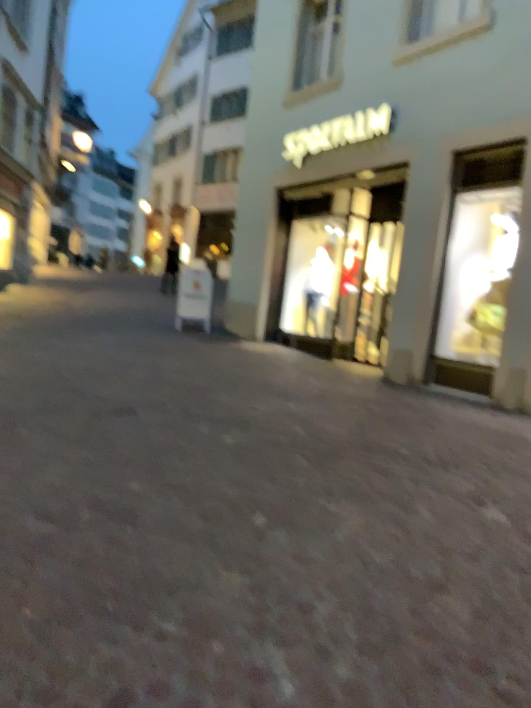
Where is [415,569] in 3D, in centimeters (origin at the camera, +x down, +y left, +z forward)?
(94, -63, 250)

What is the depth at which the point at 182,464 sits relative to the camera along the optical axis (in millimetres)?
3604

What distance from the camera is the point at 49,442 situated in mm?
3918

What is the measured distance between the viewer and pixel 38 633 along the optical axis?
1995 mm

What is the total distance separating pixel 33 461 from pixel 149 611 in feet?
5.80

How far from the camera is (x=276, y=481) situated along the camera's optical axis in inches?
134

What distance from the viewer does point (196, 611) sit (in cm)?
213

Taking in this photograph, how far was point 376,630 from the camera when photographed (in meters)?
2.07

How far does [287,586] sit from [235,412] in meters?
2.44

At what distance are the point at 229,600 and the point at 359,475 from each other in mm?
1503

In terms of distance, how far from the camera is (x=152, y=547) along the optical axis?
2602 millimetres

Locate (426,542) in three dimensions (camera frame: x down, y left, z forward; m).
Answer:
(0.91, -0.75, 2.74)

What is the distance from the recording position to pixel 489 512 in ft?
10.1

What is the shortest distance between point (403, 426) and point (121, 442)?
2151mm

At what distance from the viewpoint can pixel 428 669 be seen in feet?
6.18

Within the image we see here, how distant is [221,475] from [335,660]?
5.41 ft

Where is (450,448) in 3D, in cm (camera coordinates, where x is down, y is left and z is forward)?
(71, -130, 414)
